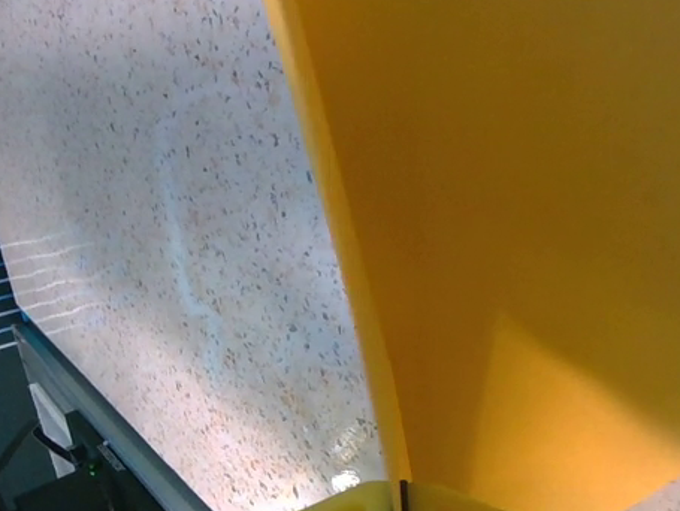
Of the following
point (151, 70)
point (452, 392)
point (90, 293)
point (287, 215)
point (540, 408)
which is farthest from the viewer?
point (90, 293)

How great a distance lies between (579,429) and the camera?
105 mm

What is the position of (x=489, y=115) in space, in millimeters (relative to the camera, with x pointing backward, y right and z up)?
(-107, 28, 26)

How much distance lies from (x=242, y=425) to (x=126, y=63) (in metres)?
0.151

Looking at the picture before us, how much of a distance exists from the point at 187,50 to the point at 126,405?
10.36 inches

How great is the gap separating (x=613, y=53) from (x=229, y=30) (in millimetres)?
121

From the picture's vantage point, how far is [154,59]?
0.221 meters

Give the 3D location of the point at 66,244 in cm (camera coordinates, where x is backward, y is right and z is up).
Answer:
(-39.3, -17.5, 0.6)

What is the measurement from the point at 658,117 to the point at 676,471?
0.059m

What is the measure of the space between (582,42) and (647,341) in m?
0.048

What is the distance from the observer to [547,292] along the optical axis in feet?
0.343

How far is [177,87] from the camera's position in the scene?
0.211 m

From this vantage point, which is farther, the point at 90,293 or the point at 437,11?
the point at 90,293

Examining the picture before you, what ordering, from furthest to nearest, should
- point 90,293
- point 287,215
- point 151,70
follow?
point 90,293
point 151,70
point 287,215

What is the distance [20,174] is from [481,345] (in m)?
0.419

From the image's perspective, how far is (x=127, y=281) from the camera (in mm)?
313

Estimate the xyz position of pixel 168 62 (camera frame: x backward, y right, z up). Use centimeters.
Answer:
(-21.3, -5.9, 6.7)

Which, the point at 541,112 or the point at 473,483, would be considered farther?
the point at 473,483

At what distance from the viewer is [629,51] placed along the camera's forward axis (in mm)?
83

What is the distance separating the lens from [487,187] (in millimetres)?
111

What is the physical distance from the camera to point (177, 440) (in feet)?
1.047

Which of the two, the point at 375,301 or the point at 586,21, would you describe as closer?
the point at 586,21

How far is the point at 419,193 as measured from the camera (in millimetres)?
128
